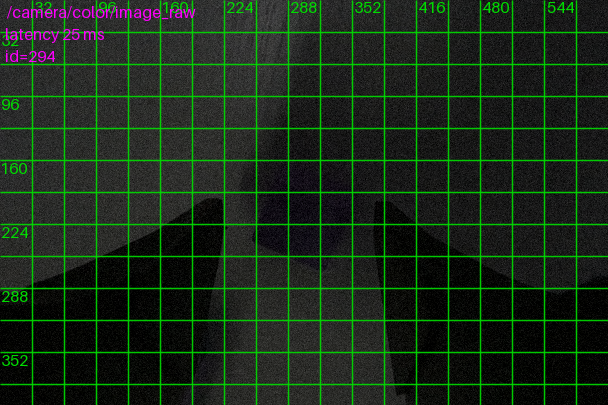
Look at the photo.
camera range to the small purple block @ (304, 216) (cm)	14.8
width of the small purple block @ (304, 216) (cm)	2.9
